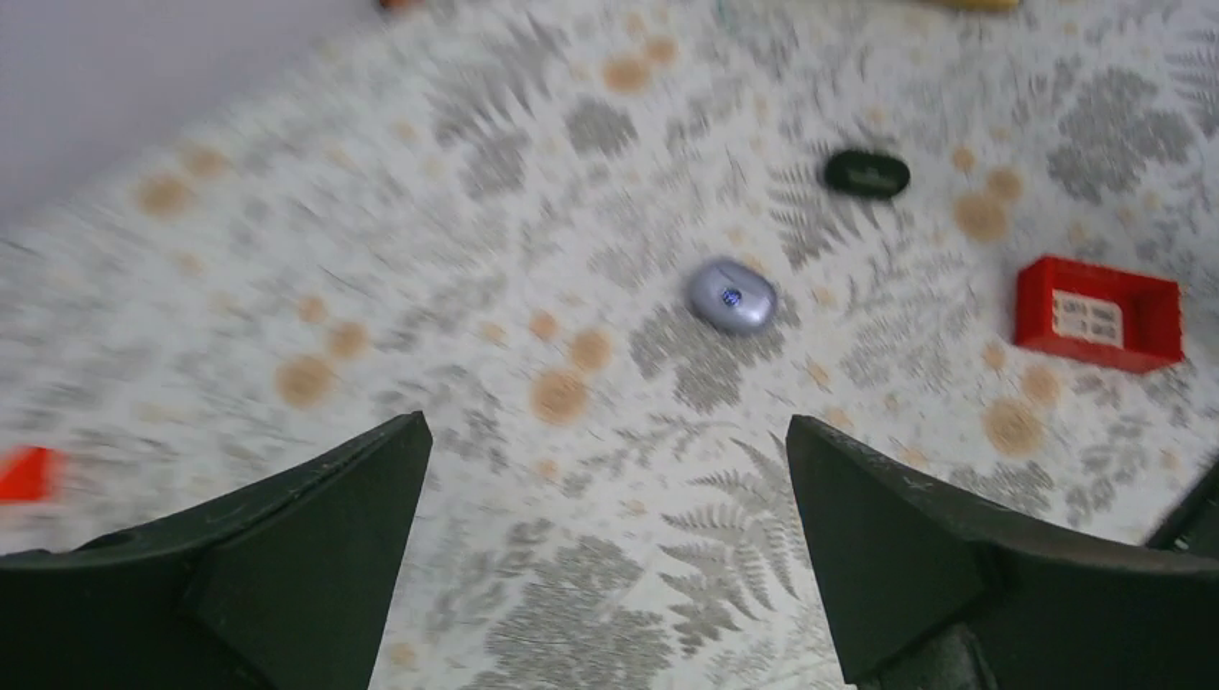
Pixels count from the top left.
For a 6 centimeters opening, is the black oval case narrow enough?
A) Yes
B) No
A
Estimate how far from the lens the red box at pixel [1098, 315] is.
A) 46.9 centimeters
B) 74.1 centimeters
A
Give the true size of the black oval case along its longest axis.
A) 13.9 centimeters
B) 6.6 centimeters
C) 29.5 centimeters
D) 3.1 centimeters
B
